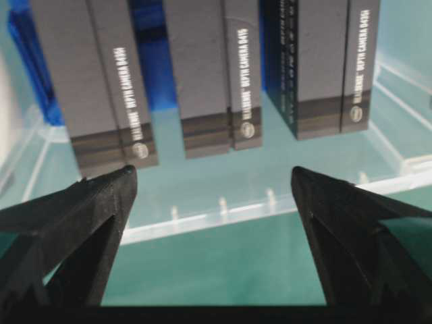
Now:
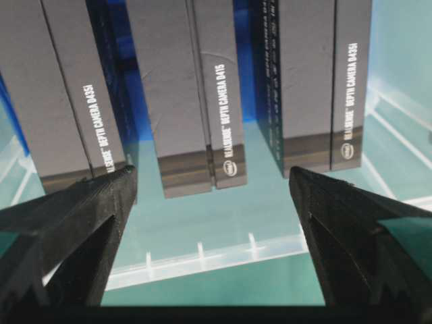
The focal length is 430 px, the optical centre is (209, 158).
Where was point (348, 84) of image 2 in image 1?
[359, 49]
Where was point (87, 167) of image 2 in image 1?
[114, 129]
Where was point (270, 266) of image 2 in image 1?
[272, 233]
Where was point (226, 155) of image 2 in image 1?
[245, 117]
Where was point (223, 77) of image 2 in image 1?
[245, 41]
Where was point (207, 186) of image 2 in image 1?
[226, 148]
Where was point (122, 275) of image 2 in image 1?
[150, 228]
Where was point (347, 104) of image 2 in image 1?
[357, 69]
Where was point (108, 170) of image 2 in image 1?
[134, 131]
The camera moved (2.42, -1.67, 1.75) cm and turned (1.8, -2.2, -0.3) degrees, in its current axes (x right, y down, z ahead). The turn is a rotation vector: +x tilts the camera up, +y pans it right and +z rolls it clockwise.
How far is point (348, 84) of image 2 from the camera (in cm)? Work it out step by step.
Match in image 1: (359, 49)
Lens distortion: small
Without the rotation = (359, 49) rotated by (-1.8, 2.2, 0.3) degrees = (377, 63)
Parallax in x = 377 - 348 = 29 px
Pixels from centre = 377 - 209 = 168 px
Depth = (focal length * move right - pixels from centre * move ahead) / parallax = (430 * 2.42 - 168 * 1.75) / 29 = (1040.6 - 294) / 29 = 746.6 / 29 = 25.7 cm
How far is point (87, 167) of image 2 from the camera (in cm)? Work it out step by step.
Match in image 1: (114, 129)
Lens distortion: small
Without the rotation = (114, 129) rotated by (-1.8, 2.2, 0.3) degrees = (131, 142)
Parallax in x = 131 - 87 = 44 px
Pixels from centre = 131 - 209 = -78 px
Depth = (focal length * move right - pixels from centre * move ahead) / parallax = (430 * 2.42 - (-78) * 1.75) / 44 = (1040.6 - (-136.5)) / 44 = 1177.1 / 44 = 26.8 cm
